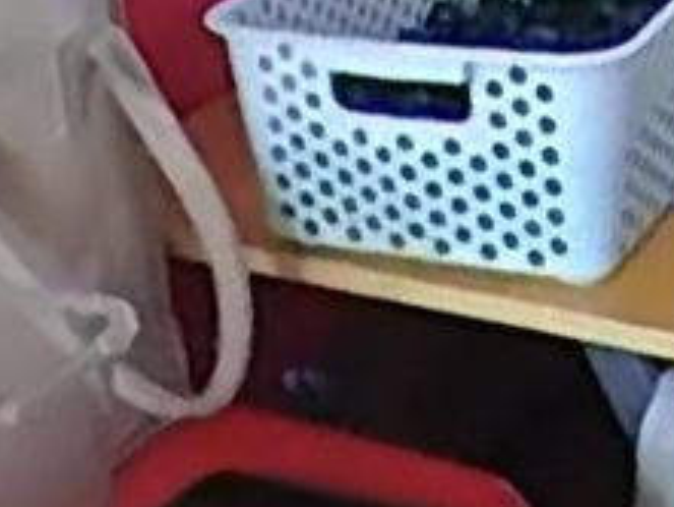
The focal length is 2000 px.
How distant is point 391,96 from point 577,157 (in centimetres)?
9.0

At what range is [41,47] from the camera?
32.66 inches

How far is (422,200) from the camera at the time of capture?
0.887 m

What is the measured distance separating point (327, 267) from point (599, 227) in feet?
0.463

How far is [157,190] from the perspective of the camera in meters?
0.920

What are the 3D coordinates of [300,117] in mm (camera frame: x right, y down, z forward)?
(-16, -61, 903)

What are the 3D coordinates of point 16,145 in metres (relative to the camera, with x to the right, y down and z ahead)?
(-0.131, -0.045, 0.830)

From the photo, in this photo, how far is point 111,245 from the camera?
35.32 inches

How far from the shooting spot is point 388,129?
2.891ft

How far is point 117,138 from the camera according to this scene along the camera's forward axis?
0.893m

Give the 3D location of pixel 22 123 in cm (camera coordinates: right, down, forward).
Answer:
(-12.9, -5.4, 83.0)

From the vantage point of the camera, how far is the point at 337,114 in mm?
891

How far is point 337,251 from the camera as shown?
3.027 feet

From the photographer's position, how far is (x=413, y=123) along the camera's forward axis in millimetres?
874
